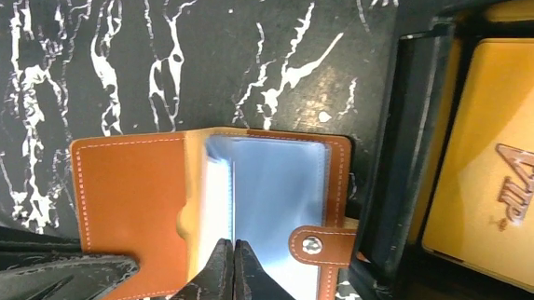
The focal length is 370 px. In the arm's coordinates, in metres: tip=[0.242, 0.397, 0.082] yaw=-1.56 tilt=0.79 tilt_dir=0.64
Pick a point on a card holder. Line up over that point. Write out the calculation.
Card holder: at (137, 182)
Spot straight below the gripper: (281, 222)
Offset right in the picture ≈ -0.069 m
Offset up in the picture ≈ 0.021 m
Picture right, in the arm's axes = (cos(yaw), sin(yaw)) = (cos(-1.56), sin(-1.56)) = (0.011, -1.000)
Picture up, in the arm's axes = (-sin(yaw), cos(yaw)) = (1.000, 0.011)
Move = offset right * picture right + offset up * picture up = -0.069 * (0.011, -1.000) + 0.021 * (1.000, 0.011) = (0.020, 0.069) m
Goal = tip + move = (0.242, 0.397) + (0.020, 0.069) = (0.262, 0.466) m
Length of the move = sqrt(0.020^2 + 0.069^2) = 0.072 m
Lined up before the move (within 0.02 m)? 0.072 >= 0.02, so no
